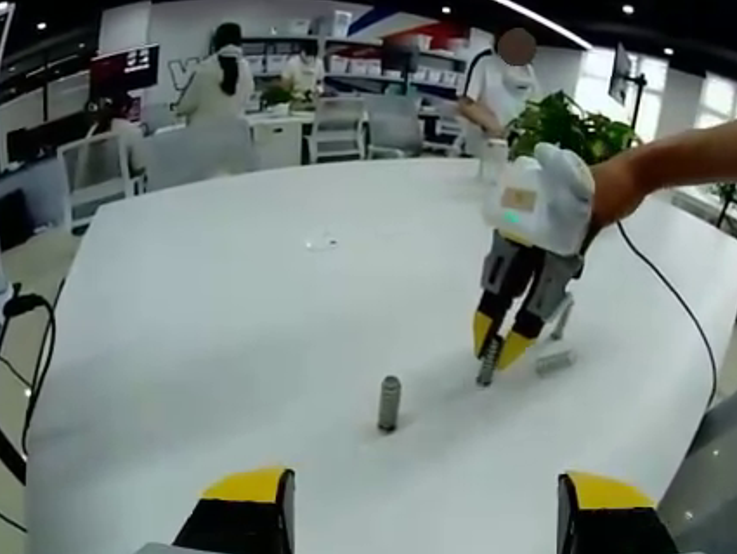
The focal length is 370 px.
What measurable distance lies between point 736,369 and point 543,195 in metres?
2.584

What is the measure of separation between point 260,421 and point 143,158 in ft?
3.599

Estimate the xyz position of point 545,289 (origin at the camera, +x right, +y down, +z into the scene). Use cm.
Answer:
(14.7, 0.9, 28.2)

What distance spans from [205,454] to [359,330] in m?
0.222

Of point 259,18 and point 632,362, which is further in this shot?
point 259,18

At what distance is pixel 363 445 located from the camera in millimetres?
282

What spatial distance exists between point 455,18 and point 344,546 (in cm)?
722.2

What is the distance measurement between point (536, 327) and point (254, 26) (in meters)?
6.059

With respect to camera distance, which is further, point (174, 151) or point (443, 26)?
point (443, 26)

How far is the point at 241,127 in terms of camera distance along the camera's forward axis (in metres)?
1.319

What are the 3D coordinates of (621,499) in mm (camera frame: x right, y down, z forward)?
(66, 60, 68)

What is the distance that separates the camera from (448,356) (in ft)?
1.258

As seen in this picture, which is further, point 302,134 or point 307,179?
point 302,134

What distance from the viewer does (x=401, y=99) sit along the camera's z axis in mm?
2542

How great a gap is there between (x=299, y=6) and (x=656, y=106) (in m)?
5.739

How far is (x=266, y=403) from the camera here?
319mm

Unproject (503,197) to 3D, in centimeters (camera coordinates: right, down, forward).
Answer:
(9.4, -5.8, 24.3)

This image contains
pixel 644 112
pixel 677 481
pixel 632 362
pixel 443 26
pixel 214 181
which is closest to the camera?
pixel 677 481

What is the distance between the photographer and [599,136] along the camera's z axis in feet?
2.334

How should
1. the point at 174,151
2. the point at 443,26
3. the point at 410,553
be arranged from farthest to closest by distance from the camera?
the point at 443,26, the point at 174,151, the point at 410,553

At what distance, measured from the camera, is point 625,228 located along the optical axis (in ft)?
2.894

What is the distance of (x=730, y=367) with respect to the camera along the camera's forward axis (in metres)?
1.425

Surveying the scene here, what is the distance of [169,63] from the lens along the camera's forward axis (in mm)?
4175
